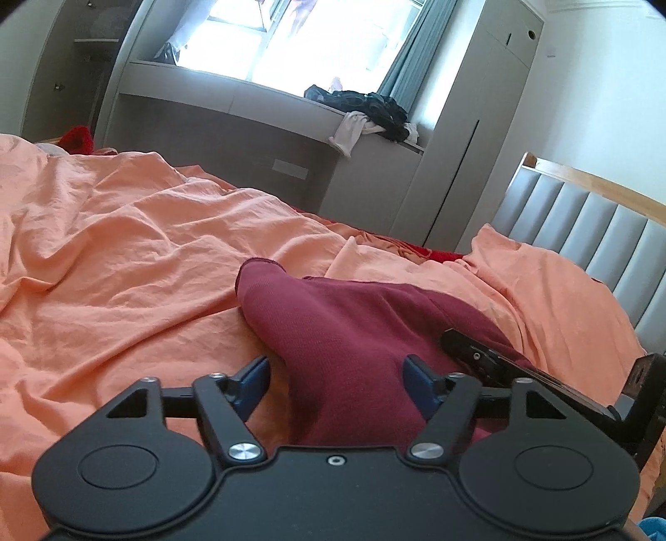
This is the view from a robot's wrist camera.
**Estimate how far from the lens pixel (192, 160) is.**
191 cm.

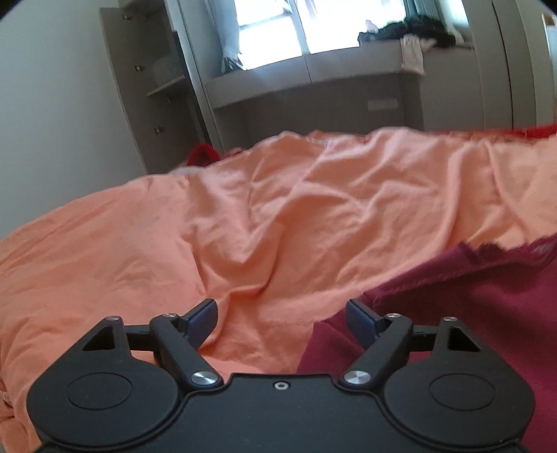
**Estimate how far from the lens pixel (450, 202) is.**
27 cm.

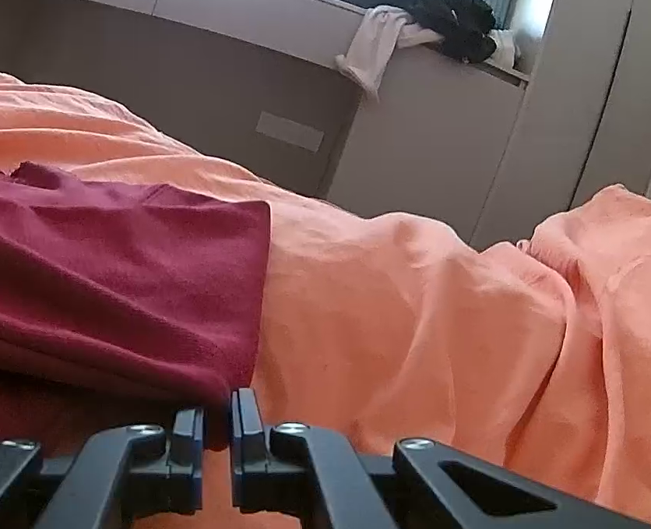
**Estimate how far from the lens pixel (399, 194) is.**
174 cm.

